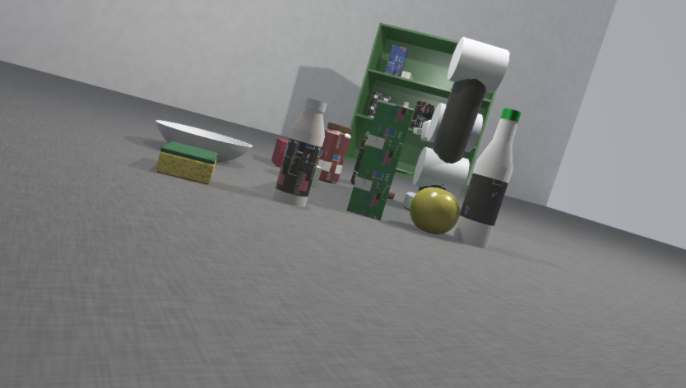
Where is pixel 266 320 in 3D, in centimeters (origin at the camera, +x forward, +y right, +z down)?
(26.3, -4.3, 7.2)

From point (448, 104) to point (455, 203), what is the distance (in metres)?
0.316

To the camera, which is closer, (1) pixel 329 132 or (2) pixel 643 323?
(2) pixel 643 323

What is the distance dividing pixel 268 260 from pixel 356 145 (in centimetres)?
248.9

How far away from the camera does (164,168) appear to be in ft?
1.991

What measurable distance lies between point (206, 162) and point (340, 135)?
492 mm

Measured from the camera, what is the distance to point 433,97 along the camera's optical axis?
2720 millimetres

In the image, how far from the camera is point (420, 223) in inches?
29.09

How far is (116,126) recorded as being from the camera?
0.998m

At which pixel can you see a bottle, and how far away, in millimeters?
[488, 185], 750 millimeters

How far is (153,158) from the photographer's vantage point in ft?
2.345

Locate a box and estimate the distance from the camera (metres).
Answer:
(380,159), 0.733 metres

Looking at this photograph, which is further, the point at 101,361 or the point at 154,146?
the point at 154,146

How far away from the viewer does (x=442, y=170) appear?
977 mm

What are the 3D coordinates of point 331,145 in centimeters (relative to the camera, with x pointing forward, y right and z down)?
(107.0, -2.7, -11.3)

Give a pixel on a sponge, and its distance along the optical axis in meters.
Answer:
(187, 162), 0.612 meters

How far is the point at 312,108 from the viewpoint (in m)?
0.647

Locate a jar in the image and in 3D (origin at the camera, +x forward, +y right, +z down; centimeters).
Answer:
(333,152), at (107.1, -2.2, -9.6)

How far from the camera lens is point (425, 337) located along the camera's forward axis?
30.6cm

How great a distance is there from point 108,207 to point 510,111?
611 mm

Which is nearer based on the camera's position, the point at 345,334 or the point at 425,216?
the point at 345,334
